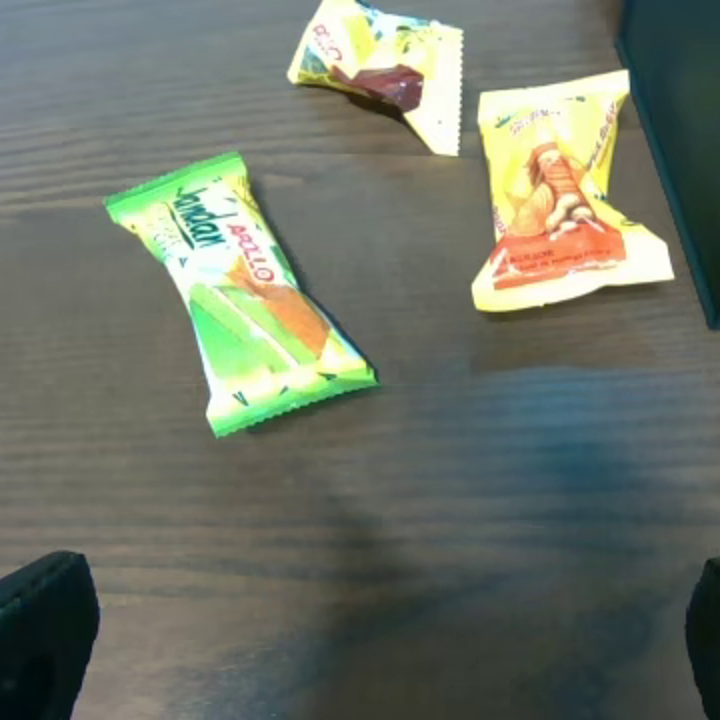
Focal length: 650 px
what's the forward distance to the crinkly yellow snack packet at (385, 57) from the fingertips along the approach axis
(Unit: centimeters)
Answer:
24.9 cm.
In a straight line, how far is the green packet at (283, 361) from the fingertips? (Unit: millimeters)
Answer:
126 mm.
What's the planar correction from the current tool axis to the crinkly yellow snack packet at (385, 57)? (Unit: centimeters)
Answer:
0.1 cm to the left, 6.7 cm up.
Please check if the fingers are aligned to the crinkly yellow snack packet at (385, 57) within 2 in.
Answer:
No.
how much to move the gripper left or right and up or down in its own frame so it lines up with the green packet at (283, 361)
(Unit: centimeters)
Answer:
3.3 cm to the left, 2.1 cm down.
